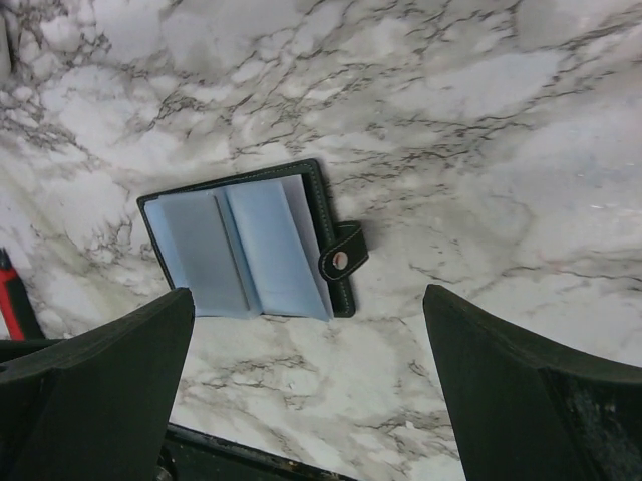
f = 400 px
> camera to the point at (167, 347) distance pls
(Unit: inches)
4.8 in
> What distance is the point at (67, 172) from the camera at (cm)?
33.2 cm
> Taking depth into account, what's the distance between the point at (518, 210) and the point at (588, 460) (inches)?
6.1 in
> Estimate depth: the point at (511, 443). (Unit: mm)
81 mm
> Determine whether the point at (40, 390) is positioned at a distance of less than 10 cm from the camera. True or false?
True
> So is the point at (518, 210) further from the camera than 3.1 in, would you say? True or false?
True
